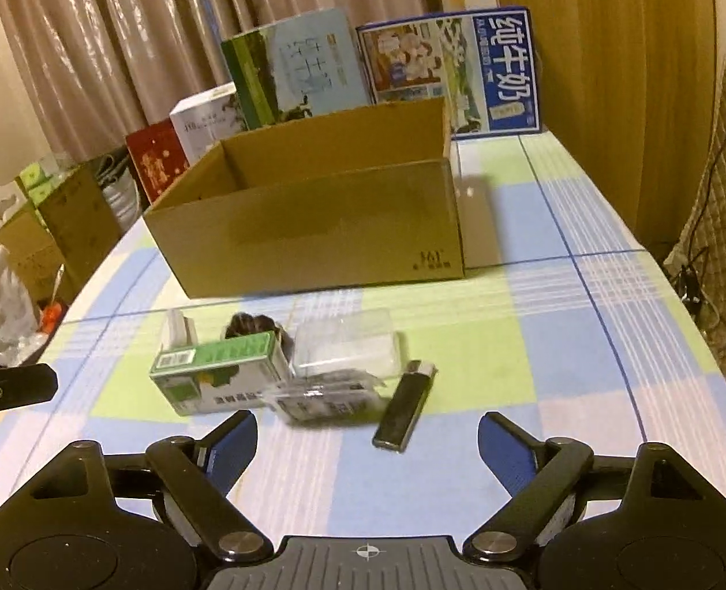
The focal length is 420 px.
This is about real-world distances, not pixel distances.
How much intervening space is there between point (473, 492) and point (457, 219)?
235 millimetres

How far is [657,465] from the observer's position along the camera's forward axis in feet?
0.22

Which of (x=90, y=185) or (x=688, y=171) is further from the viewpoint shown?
(x=90, y=185)

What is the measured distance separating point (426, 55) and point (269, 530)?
2.206 feet

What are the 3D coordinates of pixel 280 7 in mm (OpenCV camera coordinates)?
(-297, -1041, 1290)

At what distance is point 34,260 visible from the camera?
1081 millimetres

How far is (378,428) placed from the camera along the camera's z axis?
0.30 m

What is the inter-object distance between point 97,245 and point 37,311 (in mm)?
343

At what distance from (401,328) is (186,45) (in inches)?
60.97

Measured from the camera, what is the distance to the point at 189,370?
330mm

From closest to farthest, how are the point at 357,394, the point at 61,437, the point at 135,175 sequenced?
the point at 357,394
the point at 61,437
the point at 135,175

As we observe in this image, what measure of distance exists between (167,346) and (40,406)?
0.25 meters

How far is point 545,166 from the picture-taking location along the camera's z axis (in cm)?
57.1

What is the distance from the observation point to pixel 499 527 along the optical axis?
0.192 ft

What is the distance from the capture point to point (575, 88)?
0.69 m

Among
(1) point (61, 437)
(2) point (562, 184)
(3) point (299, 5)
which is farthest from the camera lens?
(3) point (299, 5)

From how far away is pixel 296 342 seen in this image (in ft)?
1.34

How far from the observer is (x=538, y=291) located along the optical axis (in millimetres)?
384

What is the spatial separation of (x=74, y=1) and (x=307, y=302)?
1.80 metres

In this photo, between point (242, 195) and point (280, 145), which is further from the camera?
point (280, 145)

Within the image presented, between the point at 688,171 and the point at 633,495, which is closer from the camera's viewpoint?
the point at 633,495

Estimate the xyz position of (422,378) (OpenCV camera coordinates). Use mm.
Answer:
(46, 65, 330)

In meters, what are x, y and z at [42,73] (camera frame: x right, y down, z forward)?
(-1.484, -1.050, 1.398)
